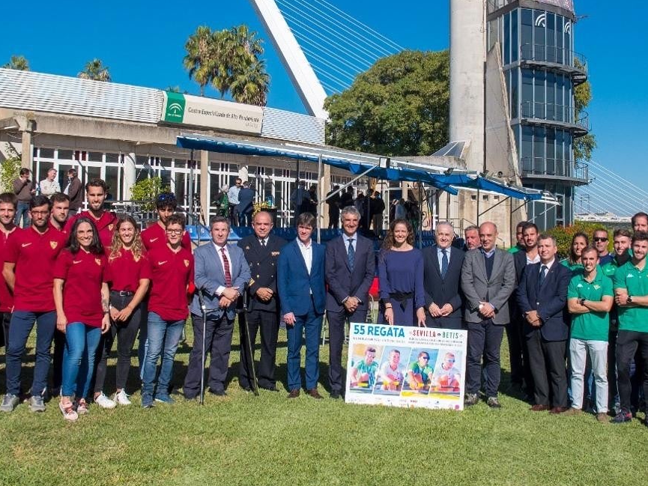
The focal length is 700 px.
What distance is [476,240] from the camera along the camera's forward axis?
7314 millimetres

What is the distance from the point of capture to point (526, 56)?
34.9m

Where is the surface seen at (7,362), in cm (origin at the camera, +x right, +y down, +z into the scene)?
(-254, 96, 546)

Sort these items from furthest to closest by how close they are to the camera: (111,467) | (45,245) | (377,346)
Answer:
(377,346), (45,245), (111,467)

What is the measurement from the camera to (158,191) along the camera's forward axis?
1887 centimetres

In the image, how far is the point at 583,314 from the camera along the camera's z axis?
6116 mm

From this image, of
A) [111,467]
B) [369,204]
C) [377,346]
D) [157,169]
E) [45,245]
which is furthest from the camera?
[157,169]

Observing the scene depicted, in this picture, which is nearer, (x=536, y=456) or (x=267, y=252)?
(x=536, y=456)

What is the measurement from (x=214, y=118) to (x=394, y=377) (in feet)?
66.7

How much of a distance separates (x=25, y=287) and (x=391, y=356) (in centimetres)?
315

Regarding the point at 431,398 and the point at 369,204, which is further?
the point at 369,204

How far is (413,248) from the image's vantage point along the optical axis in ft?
21.2

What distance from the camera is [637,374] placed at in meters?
6.28

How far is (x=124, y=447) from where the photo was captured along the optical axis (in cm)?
471

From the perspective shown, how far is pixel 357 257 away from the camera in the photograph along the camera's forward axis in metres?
6.55

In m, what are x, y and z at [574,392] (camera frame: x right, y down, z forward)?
(2.16, 1.29, 6.24)

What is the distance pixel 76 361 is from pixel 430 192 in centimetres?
1812

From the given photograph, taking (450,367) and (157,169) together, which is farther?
(157,169)

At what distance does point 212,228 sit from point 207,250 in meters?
0.21

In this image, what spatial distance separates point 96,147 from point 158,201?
16205mm

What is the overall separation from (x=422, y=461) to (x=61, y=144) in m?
18.6

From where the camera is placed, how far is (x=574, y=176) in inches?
1477

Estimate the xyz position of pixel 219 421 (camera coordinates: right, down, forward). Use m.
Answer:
(-0.82, 1.40, 5.44)
